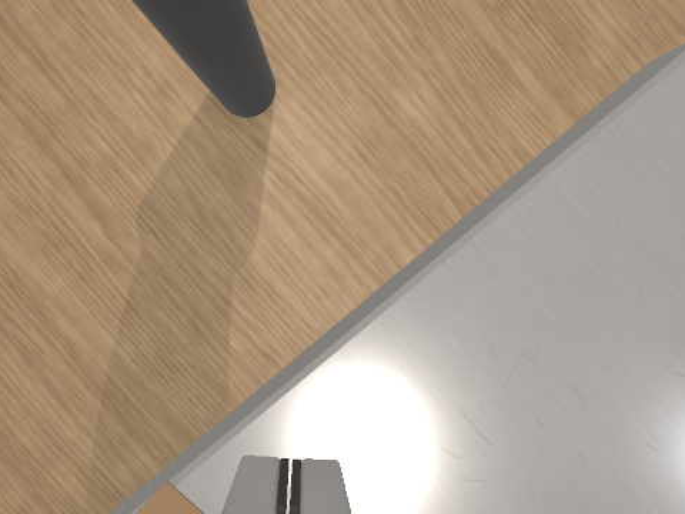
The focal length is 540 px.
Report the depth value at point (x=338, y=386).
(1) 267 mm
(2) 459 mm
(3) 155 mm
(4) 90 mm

(3)

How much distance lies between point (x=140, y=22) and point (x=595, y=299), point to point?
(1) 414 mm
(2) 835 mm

(2)

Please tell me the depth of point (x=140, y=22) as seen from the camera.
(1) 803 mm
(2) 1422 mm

(1)

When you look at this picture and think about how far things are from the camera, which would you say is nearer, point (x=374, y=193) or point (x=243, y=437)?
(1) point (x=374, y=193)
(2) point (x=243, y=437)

(2)

